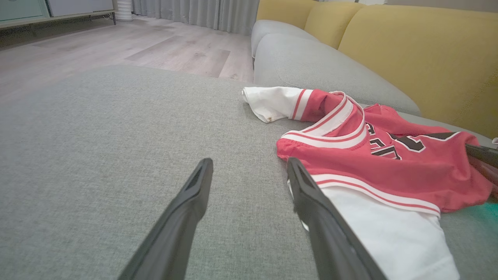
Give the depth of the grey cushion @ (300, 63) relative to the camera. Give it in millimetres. ~707 millimetres
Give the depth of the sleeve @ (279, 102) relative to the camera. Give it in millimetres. ~263 millimetres
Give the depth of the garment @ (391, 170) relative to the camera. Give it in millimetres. ~199 millimetres
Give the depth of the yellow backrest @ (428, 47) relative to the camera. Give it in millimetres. ~702 millimetres
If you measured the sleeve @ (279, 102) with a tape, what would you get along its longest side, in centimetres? ~11.8 centimetres
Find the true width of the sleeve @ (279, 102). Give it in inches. ~1.7 inches
